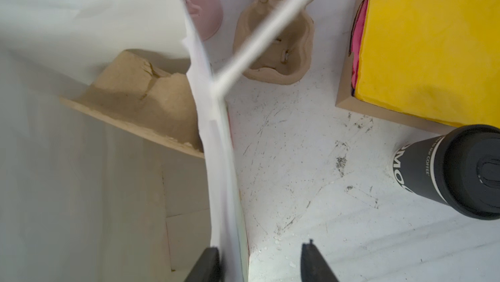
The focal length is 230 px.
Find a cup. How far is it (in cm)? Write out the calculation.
Pixel: (472, 170)
Opposite edges: (450, 206), (485, 125)
Apparent size = √((485 − 450)² + (206 − 125)²) = 88 px
Actual size ≈ 8.5 cm
Depth = focal length × actual size / apparent size = 230 × 8.5 / 88 = 22.2 cm
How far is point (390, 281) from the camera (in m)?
0.32
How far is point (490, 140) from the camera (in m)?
0.22
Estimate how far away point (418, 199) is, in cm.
33.2
